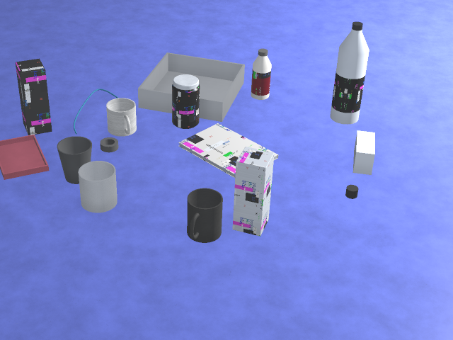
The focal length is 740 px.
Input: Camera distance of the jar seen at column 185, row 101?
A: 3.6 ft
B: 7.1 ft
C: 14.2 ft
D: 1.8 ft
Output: B
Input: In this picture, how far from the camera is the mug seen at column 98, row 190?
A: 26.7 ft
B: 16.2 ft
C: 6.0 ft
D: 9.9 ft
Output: C
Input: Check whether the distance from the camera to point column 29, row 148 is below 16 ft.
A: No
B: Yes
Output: B
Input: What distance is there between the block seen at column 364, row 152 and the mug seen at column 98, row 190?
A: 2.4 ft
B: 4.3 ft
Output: A
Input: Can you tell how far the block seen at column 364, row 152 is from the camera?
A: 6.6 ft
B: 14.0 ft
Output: A
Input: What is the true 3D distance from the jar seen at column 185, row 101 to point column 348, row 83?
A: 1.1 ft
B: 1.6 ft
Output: B
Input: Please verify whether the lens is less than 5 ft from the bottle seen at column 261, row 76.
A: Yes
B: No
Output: B
